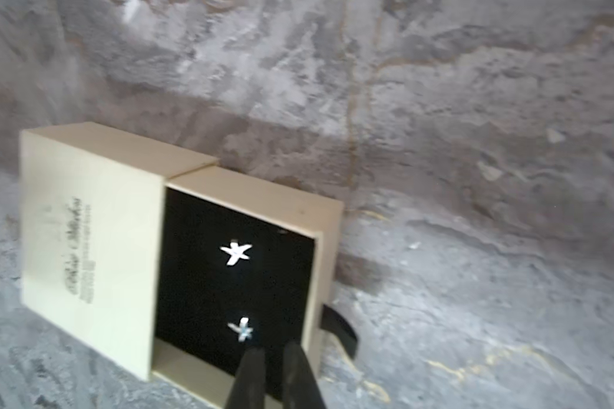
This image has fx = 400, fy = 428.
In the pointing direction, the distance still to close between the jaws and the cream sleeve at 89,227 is 6.6cm.
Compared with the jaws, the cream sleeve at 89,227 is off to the left.
